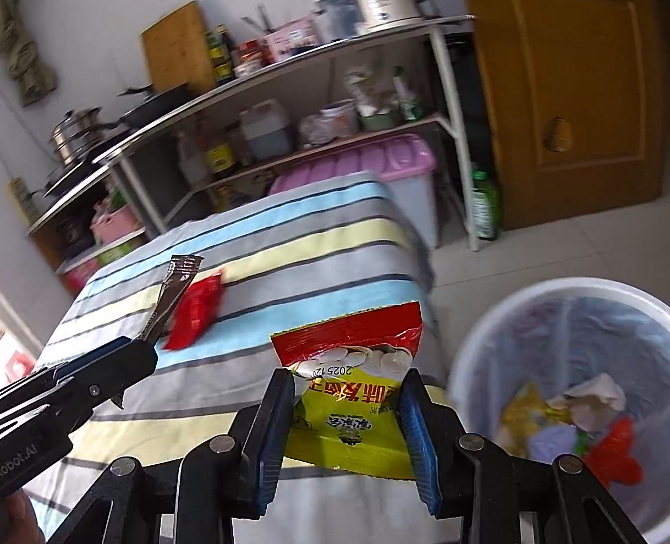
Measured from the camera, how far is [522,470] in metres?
0.065

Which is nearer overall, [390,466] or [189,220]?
[390,466]

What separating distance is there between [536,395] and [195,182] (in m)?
1.327

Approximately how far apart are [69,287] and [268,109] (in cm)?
124.5

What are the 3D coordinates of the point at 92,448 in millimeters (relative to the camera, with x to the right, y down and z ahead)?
(-227, 157, 222)

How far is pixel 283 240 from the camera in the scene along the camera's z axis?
38.9cm

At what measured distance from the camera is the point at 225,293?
34.2 centimetres

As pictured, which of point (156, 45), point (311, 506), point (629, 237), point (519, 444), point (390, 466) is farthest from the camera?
point (156, 45)

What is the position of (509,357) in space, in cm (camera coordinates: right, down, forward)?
(16.4, 7.8, 28.1)

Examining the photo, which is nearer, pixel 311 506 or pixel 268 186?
pixel 311 506

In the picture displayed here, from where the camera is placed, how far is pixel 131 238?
114.2 centimetres

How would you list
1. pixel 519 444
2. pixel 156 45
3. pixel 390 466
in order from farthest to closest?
1. pixel 156 45
2. pixel 519 444
3. pixel 390 466

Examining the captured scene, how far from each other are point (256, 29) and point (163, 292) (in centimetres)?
129.4

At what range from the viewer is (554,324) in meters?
0.277

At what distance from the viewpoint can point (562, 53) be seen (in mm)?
684

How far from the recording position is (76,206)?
1.147m

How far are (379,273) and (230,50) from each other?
123.0 cm

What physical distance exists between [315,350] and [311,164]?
1.196m

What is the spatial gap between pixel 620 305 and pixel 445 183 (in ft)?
3.966

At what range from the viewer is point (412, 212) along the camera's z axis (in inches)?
40.05

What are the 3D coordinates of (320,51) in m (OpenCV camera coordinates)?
(-0.039, -0.551, 0.717)

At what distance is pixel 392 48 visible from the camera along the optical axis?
1022mm

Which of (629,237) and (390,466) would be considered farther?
(629,237)
